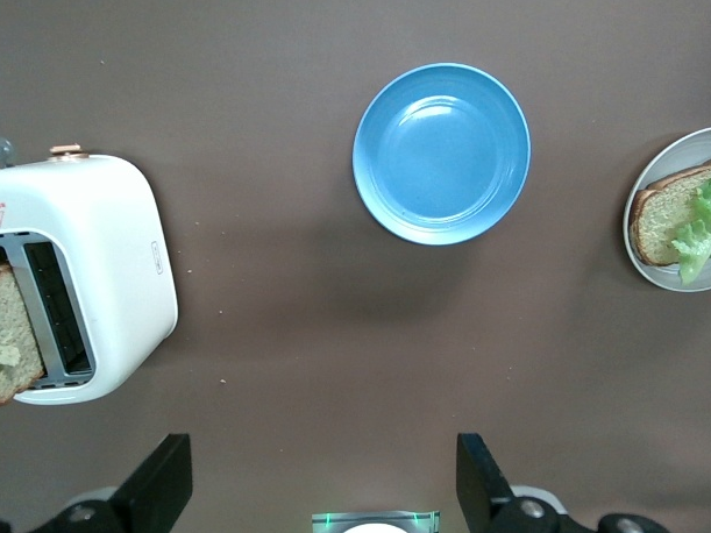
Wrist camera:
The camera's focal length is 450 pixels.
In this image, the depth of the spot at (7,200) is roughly 14.5 inches.
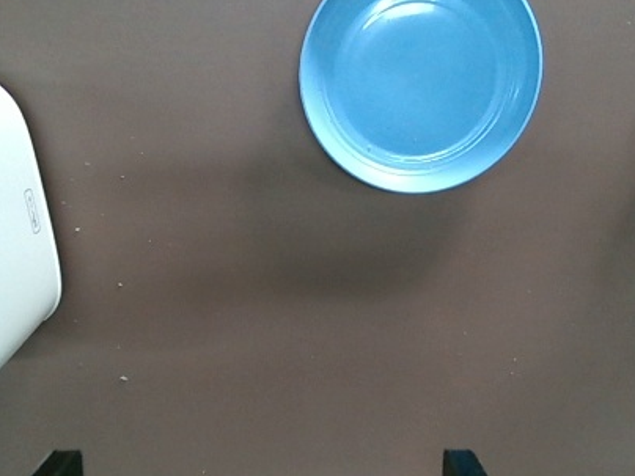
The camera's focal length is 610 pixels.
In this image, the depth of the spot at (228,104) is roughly 20.5 inches.
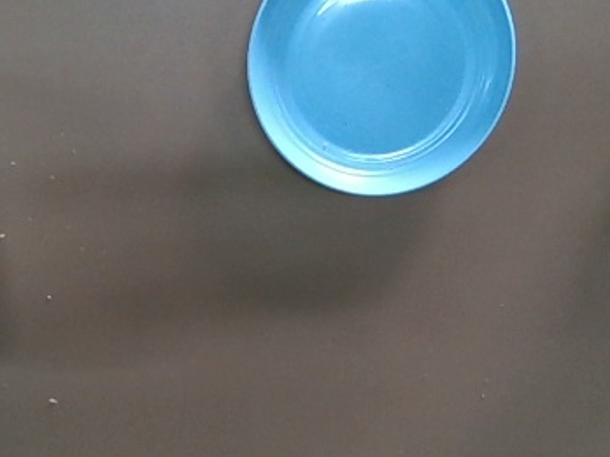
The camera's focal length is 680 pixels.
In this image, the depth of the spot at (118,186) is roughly 21.2 inches.
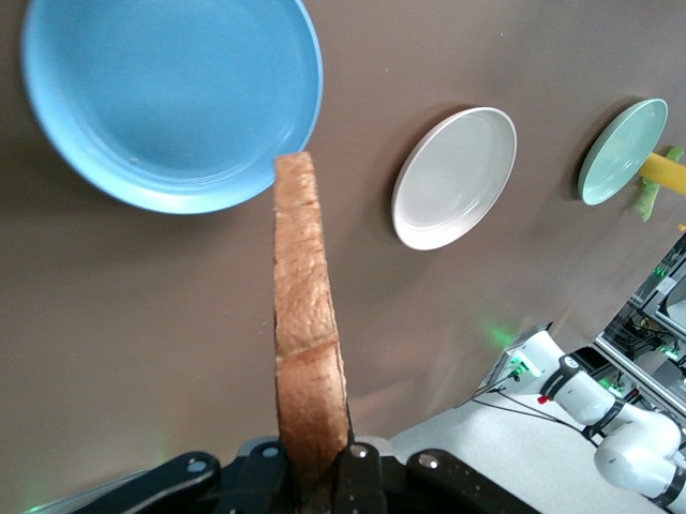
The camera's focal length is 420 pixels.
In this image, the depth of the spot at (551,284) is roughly 39.7 inches.
